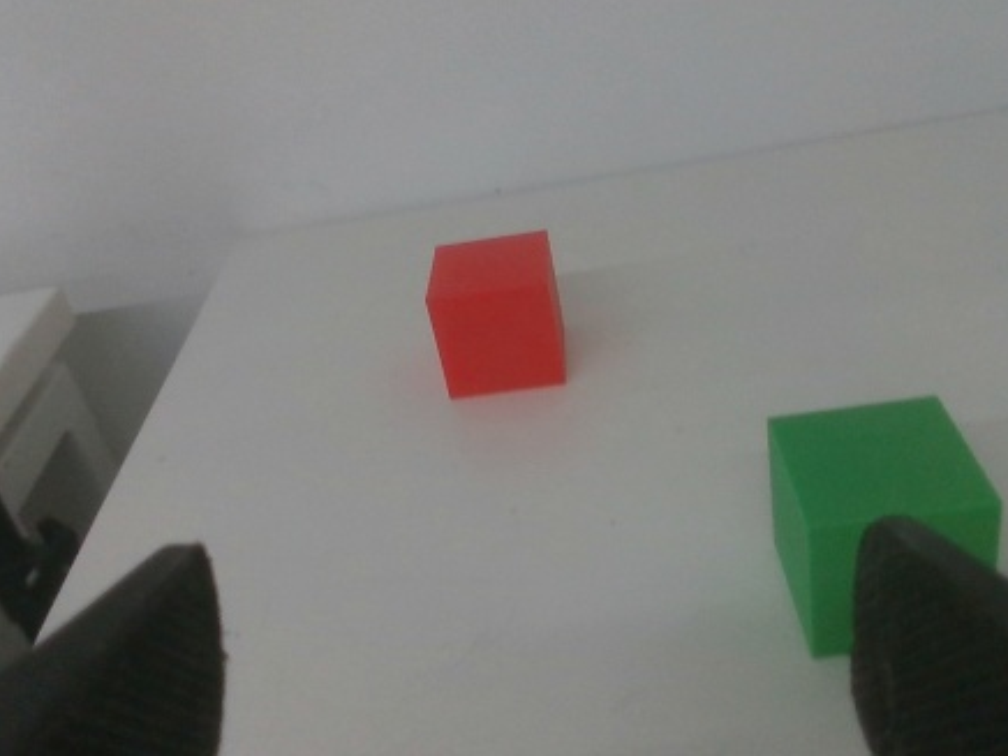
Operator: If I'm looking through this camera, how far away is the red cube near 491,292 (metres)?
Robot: approximately 0.411 m
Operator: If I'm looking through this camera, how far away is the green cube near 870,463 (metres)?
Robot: approximately 0.290 m
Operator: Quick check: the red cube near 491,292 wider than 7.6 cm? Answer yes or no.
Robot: no
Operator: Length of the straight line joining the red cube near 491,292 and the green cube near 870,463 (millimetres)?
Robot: approximately 171 mm
